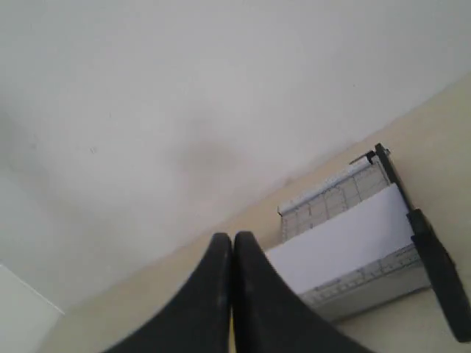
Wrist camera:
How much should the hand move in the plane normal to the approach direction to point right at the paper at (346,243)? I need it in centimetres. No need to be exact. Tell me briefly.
Move 14 cm to the right and 17 cm down.
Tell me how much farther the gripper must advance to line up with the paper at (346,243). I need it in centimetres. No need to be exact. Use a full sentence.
Counting only the direction the gripper points, the paper at (346,243) is ahead of the jaw tips by 28 cm.
